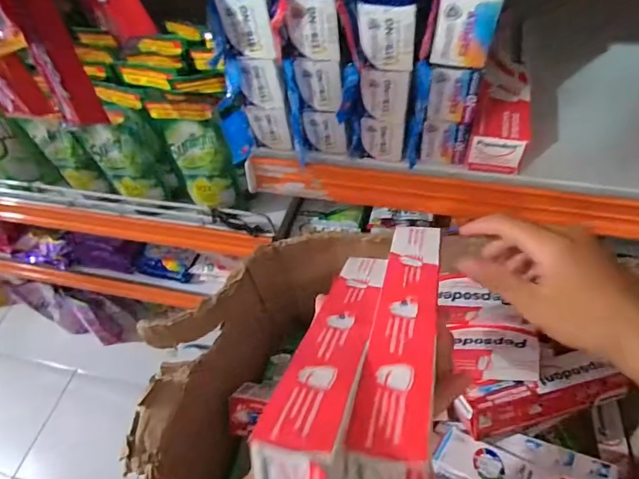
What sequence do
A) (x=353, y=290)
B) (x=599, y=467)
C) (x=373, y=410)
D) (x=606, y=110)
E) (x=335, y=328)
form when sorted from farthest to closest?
(x=606, y=110)
(x=599, y=467)
(x=353, y=290)
(x=335, y=328)
(x=373, y=410)

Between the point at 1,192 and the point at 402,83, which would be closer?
the point at 402,83

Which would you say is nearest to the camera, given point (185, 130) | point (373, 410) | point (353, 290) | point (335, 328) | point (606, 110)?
point (373, 410)

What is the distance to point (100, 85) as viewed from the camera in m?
0.484

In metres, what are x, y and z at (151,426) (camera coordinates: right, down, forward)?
(-0.143, 0.161, 0.361)

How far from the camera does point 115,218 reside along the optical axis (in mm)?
591

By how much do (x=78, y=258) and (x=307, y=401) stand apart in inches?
29.68

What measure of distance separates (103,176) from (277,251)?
10.58 inches

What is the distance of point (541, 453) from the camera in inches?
13.91

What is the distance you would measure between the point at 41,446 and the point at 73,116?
109.6 centimetres

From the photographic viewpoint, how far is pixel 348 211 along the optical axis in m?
0.562

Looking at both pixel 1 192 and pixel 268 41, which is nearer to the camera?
pixel 268 41

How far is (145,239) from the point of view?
605mm

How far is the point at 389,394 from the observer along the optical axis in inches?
7.98

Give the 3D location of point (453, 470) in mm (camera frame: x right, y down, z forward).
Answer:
(122, 209, 361)

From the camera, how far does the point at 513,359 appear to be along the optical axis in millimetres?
391

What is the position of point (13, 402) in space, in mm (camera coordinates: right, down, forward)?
(-1022, 552, 1456)

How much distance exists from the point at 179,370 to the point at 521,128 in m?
0.373

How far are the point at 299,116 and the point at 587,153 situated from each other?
1.722ft

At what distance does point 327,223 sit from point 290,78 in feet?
0.799

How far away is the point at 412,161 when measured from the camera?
367mm

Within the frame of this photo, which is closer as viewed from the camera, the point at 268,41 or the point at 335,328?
the point at 335,328

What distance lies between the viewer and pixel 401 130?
0.351 metres
